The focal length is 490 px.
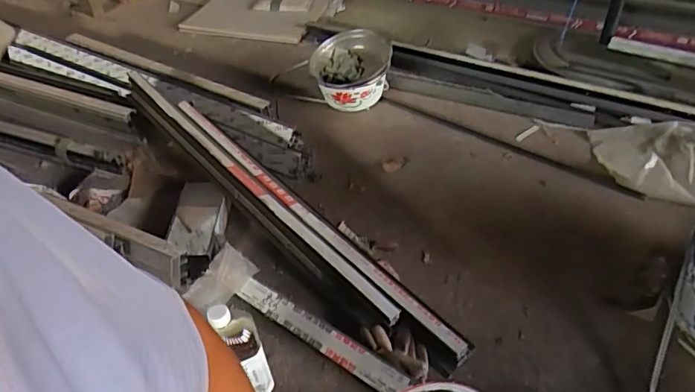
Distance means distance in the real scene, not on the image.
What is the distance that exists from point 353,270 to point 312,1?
1.519 m

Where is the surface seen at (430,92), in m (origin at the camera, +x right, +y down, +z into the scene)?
(0.251, -0.314, 1.485)

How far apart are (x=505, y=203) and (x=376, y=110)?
1.642 feet

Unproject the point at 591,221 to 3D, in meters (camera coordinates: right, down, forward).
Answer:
(0.525, 0.055, 1.054)

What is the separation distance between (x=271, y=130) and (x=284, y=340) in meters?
0.591

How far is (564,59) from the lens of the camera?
1520mm

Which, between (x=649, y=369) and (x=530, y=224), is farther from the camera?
(x=530, y=224)

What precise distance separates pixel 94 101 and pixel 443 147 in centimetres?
101.5

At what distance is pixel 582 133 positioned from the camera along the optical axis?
129.5 centimetres

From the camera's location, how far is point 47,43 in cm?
177.6

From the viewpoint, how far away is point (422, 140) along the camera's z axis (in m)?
1.308

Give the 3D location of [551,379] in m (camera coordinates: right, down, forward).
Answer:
(0.331, 0.298, 0.797)

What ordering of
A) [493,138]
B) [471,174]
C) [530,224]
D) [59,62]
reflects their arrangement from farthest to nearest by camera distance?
[59,62], [493,138], [471,174], [530,224]

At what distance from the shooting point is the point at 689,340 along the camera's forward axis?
0.843 m

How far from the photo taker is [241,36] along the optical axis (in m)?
1.862

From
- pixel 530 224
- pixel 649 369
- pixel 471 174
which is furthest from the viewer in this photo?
pixel 471 174

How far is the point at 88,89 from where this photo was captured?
4.897 ft

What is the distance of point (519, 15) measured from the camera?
1723 millimetres

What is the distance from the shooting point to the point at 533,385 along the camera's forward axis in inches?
31.35

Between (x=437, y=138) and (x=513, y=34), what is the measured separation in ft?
2.265

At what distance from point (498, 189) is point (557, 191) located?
0.133 m

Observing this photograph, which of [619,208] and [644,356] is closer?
[644,356]

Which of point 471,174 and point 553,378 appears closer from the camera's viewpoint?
point 553,378
